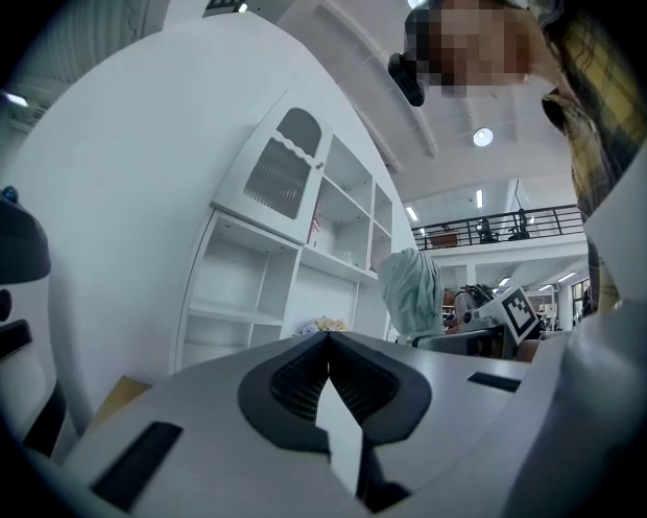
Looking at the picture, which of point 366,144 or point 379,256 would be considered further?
point 366,144

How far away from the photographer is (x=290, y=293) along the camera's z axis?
47.2 cm

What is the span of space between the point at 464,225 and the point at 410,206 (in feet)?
7.465

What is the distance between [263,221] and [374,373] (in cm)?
42.2

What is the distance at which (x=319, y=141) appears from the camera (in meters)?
0.586

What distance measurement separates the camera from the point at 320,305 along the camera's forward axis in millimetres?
864

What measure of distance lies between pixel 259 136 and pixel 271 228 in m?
0.306

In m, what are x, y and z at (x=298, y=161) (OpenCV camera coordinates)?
(-0.089, -0.350, 0.507)

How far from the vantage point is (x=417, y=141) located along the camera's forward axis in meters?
4.178

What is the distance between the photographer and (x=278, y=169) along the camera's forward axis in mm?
448

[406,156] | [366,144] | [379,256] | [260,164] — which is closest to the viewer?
[260,164]

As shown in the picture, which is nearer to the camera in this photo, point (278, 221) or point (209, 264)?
point (278, 221)

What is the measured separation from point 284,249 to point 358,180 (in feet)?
2.509

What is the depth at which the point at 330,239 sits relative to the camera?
3.127 ft

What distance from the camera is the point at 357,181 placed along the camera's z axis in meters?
0.985

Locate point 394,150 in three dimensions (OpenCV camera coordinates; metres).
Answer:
(2.630, -3.976, 4.804)

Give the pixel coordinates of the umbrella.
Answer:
(412, 292)

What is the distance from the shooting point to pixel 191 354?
41.2 cm
